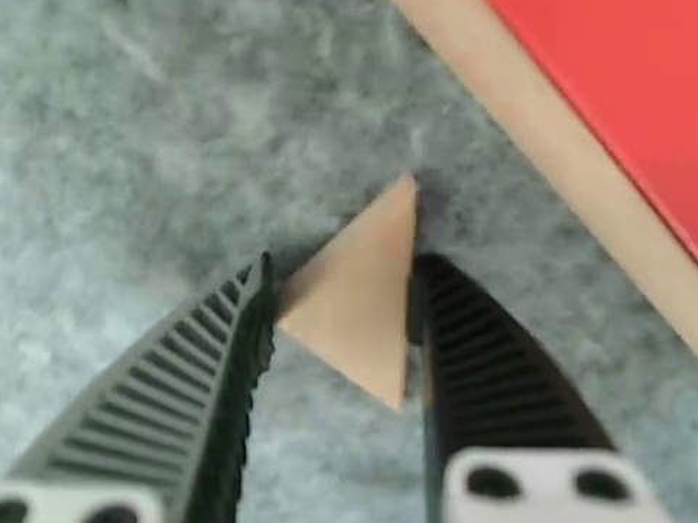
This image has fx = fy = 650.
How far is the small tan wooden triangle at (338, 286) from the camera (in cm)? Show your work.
True size: about 2.1 cm
Edge pixels: (286, 283), (406, 292)
Size in the image = sqrt((406 - 286)^2 + (292 - 283)^2) = 120 px
Depth = focal length * true size / size in the image = 650 * 2.1 / 120 = 11.4 cm
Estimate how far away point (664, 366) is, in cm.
12.5
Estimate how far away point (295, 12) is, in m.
0.099
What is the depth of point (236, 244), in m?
0.114
